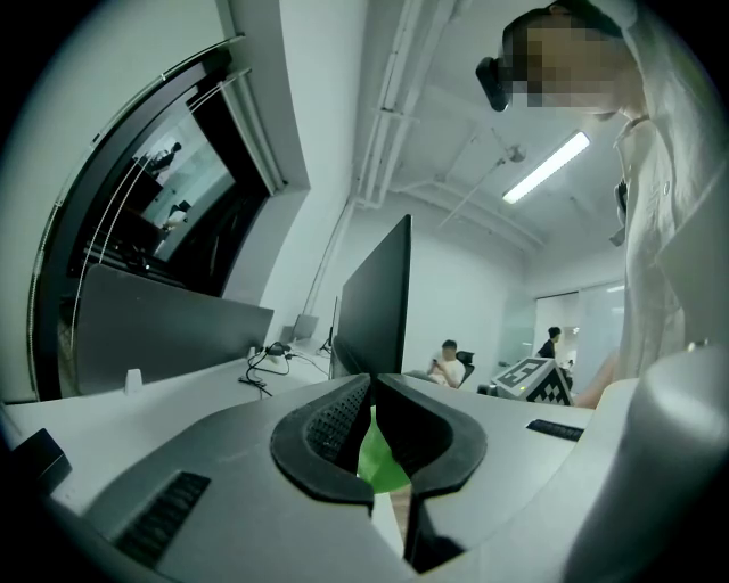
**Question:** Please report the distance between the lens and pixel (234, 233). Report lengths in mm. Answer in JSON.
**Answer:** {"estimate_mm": 844}

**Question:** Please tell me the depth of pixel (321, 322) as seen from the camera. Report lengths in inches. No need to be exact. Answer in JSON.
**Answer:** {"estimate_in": 87}

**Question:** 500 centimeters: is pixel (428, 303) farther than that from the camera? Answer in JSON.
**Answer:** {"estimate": false}

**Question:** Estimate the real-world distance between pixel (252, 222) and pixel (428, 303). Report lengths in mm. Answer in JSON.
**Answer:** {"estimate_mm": 2396}

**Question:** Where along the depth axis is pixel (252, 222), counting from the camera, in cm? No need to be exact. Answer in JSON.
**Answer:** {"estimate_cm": 88}

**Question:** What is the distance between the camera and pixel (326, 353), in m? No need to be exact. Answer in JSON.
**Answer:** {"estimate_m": 1.39}

